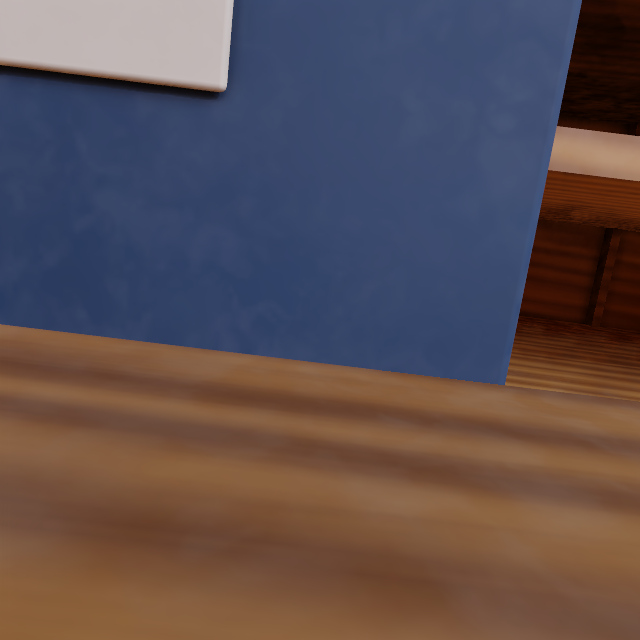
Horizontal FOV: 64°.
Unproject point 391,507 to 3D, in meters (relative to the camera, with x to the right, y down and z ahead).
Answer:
(0.018, 0.047, 0.128)

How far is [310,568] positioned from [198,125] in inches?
14.00

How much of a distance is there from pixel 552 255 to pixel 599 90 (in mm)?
465

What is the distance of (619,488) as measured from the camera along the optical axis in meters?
0.154

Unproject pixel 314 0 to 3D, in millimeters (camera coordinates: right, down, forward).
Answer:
(-4, -230, 366)

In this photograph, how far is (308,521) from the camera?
0.386 feet

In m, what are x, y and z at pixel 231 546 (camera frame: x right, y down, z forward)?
(-0.018, 0.047, 0.106)

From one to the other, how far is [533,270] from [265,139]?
1.268 m

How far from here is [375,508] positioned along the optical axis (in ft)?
0.415

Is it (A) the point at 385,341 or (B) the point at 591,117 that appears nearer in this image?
(A) the point at 385,341

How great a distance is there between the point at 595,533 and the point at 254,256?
318 mm

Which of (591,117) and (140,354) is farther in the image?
(591,117)

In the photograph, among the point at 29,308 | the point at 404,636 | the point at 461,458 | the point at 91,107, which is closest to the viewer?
the point at 404,636

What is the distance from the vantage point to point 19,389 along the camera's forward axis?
0.566ft

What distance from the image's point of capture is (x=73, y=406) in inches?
6.46

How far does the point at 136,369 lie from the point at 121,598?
128 mm

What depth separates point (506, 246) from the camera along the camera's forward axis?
398 mm

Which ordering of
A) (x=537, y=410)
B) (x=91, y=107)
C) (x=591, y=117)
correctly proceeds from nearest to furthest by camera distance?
(x=537, y=410), (x=91, y=107), (x=591, y=117)

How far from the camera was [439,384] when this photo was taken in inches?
9.32

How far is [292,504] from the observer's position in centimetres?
12.4

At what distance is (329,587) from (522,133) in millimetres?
374

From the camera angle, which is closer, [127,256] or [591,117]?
[127,256]

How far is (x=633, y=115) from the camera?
1.297 meters
